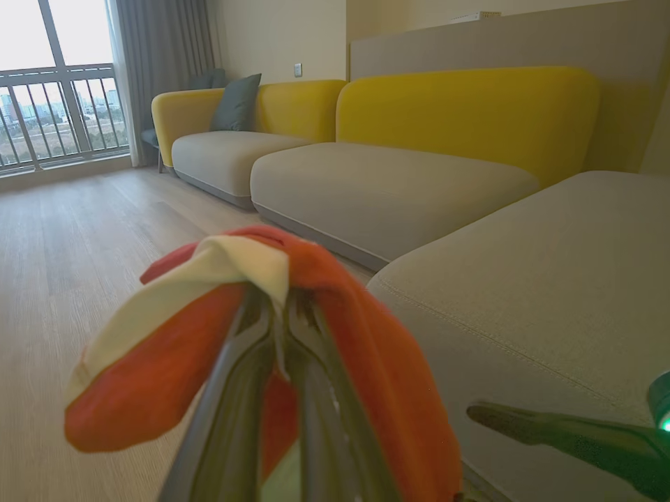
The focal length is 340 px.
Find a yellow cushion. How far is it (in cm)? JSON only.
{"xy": [507, 116], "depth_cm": 121.6}
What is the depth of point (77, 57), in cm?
316.7
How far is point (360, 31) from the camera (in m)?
2.164
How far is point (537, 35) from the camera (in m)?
1.285
